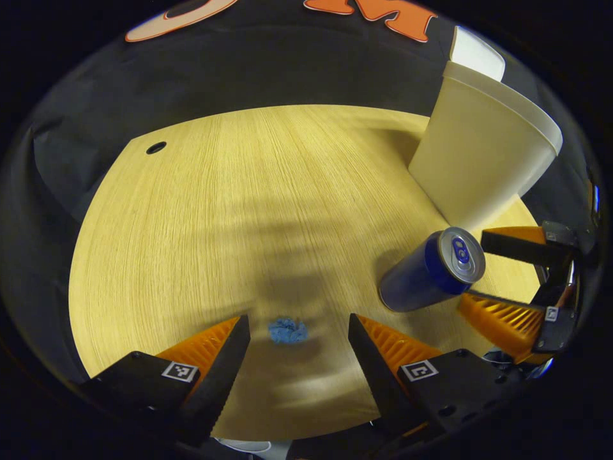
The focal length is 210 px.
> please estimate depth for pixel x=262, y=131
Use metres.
I'd say 0.335 m.
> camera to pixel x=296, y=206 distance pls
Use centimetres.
The depth is 24.3 cm.
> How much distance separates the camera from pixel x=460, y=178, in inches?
About 7.8 in from the camera.
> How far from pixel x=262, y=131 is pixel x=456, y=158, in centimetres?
About 32.4 cm, straight-line.
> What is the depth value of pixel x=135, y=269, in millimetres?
Depth: 179 mm.
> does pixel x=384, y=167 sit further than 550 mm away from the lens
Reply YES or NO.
NO
